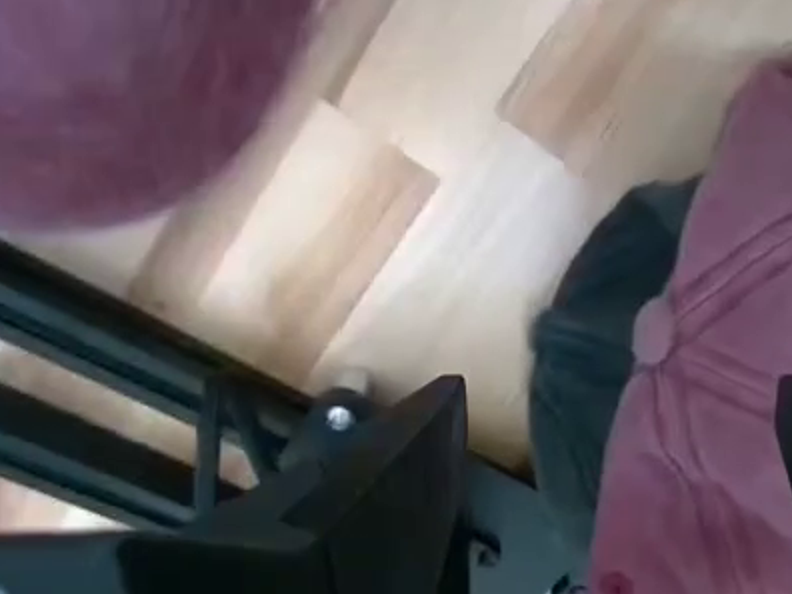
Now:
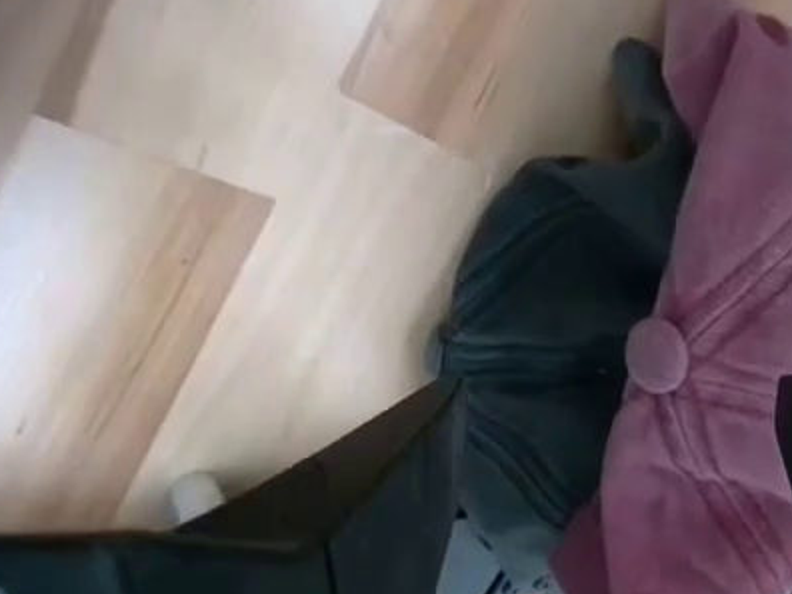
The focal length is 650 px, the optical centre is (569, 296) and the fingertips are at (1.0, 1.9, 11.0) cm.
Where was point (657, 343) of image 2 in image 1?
[655, 319]
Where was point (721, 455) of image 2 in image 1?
[699, 442]
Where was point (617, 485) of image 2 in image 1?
[613, 465]
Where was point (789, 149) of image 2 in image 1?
[787, 162]
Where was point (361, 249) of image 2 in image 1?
[496, 230]
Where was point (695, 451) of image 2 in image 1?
[679, 436]
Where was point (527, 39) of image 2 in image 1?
[645, 92]
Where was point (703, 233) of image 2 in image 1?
[702, 226]
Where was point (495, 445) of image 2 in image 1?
[564, 422]
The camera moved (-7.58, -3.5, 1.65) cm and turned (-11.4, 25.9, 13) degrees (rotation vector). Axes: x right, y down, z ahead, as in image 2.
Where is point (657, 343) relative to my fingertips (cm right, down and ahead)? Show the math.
In image 1: (655, 319)
Lens distortion: small
Corrected for the turn = (655, 319) rotated by (11.4, -25.9, -13) degrees = (341, 200)
Shift in x = 341 − 657 = -316 px
Pixels from centre = 341 − 569 = -228 px
Depth = (focal length × move right − pixels from centre × move ahead) ÷ shift = (650 × (-7.58) − (-228) × 1.65) ÷ (-316) = (-4927 − (-376.2)) ÷ (-316) = -4550.8 ÷ (-316) = 14.4 cm
Right of the camera = (x − centre x) × depth ÷ focal length = (657 − 569) × 14.4 ÷ 650 = 1.9 cm
Down from the camera = (y − centre y) × depth ÷ focal length = (343 − 296) × 14.4 ÷ 650 = 1.0 cm
Offset = (right, down, depth) − fingertips = (1.9, 1.0, 14.4) − (1.0, 1.9, 11.0) = (0.9, -0.9, 3.4) cm
Would closing now pinch that exact spot? no
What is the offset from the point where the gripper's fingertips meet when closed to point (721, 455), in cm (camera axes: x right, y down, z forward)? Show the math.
In image 1: (699, 442)
Lens distortion: small
Corrected for the turn = (699, 442) rotated by (11.4, -25.9, -13) degrees = (417, 311)
Shift in x = 417 − 721 = -304 px
Pixels from centre = 417 − 569 = -152 px
Depth = (focal length × move right − pixels from centre × move ahead) ÷ shift = (650 × (-7.58) − (-152) × 1.65) ÷ (-304) = (-4927 − (-250.8)) ÷ (-304) = -4676.2 ÷ (-304) = 15.4 cm
Right of the camera = (x − centre x) × depth ÷ focal length = (721 − 569) × 15.4 ÷ 650 = 3.6 cm
Down from the camera = (y − centre y) × depth ÷ focal length = (455 − 296) × 15.4 ÷ 650 = 3.8 cm
Offset = (right, down, depth) − fingertips = (3.6, 3.8, 15.4) − (1.0, 1.9, 11.0) = (2.6, 1.9, 4.4) cm
Would closing now pinch that exact spot? no
